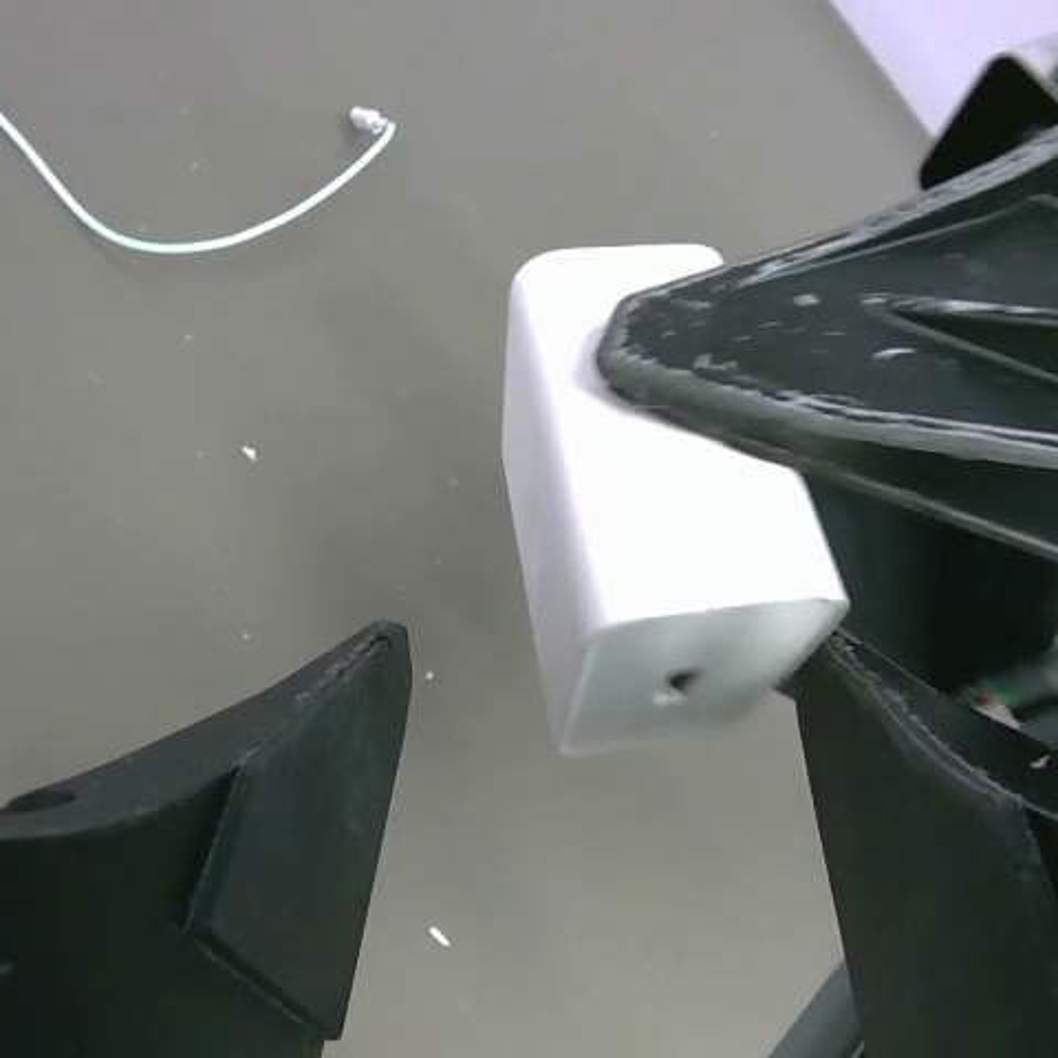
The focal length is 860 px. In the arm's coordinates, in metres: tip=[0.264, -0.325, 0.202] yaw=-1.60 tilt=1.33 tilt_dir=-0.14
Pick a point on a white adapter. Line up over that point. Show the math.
White adapter: at (682, 578)
Spot straight below the gripper: (598, 641)
Gap right in the picture: about -0.013 m (measured in the arm's xy plane; from this camera angle, the point appears right of the landing spot)
Gap up in the picture: about -0.009 m (measured in the arm's xy plane; from this camera angle, the point appears above the landing spot)
Picture right, in the arm's axes = (cos(yaw), sin(yaw)) = (cos(-1.60), sin(-1.60)) = (-0.029, -1.000)
Picture up, in the arm's axes = (-sin(yaw), cos(yaw)) = (1.000, -0.029)
Move = gap right * picture right + gap up * picture up = -0.013 * (-0.029, -1.000) + (-0.009) * (1.000, -0.029) = (-0.009, 0.013) m
Goal = tip + move = (0.264, -0.325) + (-0.009, 0.013) = (0.255, -0.312) m
Distance to move = sqrt((-0.009)^2 + 0.013^2) = 0.016 m
Lined up already (within 0.02 m)? 0.016 < 0.02, so yes
